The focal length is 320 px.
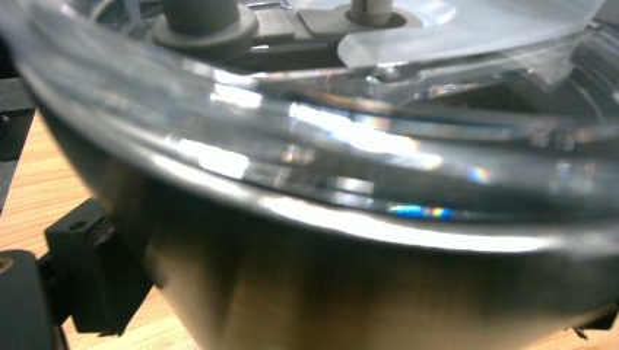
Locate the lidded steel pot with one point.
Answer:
(307,285)

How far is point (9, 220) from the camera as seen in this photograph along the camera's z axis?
0.197 metres

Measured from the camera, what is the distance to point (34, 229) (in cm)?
19.4

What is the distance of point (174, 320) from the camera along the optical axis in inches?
6.37

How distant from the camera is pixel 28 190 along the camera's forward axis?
0.702 feet

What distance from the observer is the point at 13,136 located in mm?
1102

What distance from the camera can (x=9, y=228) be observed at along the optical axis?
193 mm
